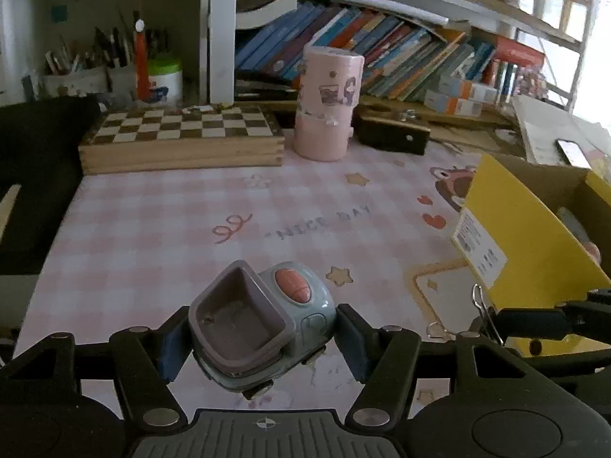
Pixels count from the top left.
Operator: Is a gripper opening of 60 mm too small to fit around the pink cylindrical canister?
Robot: yep
Operator: For the chessboard box @ (163, 146) to end up at the pink cylindrical canister, does it shift right or left?
Robot: right
Operator: The yellow cardboard box @ (523, 255): which way does the pink cylindrical canister have to move to get there, right or left?
Robot: right
Operator: For moving the yellow cardboard box @ (523, 255) to the chessboard box @ (163, 146), state the direction in the image: up or down.
Robot: up
Operator: is the pink cylindrical canister down or up from the yellow cardboard box @ (523, 255) in the photo? one word answer
Robot: up
Operator: When the yellow cardboard box @ (523, 255) is the comparison point, does the chessboard box @ (163, 146) sit closer to the camera or farther from it?
Robot: farther
Operator: To end up at the pink cylindrical canister, does the yellow cardboard box @ (523, 255) have to move farther from the camera or closer to it?
Robot: farther
